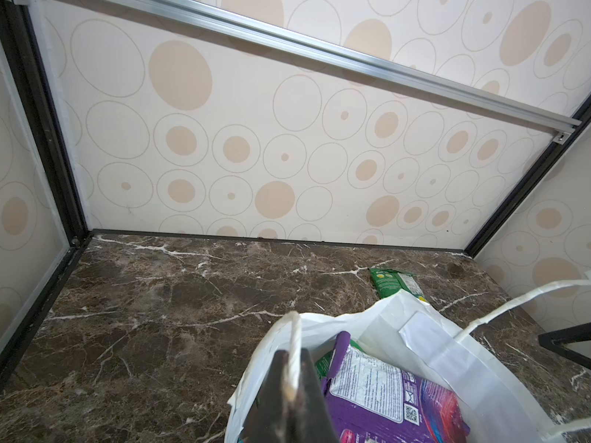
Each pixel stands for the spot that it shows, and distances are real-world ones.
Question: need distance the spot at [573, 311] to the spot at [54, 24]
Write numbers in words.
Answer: one hundred twenty-six centimetres

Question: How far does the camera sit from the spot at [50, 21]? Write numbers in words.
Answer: thirty-six centimetres

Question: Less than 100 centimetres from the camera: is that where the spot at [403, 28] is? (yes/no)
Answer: yes

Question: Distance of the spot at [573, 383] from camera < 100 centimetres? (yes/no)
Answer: yes

